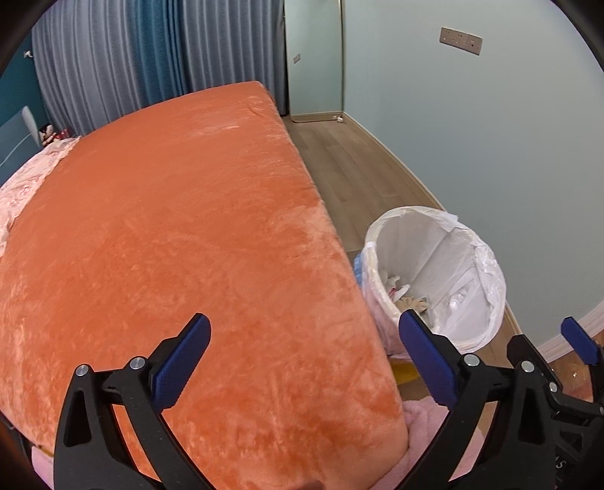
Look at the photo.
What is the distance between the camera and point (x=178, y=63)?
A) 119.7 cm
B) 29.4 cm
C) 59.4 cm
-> A
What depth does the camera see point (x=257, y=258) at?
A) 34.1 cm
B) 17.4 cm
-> A
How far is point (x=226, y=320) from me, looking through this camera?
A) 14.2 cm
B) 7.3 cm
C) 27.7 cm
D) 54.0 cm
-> C
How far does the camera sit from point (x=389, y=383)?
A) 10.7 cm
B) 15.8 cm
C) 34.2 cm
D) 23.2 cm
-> D
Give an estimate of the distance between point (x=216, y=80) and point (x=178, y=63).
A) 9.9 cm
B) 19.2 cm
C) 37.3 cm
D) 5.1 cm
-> C
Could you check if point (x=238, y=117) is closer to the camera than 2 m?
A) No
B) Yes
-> B
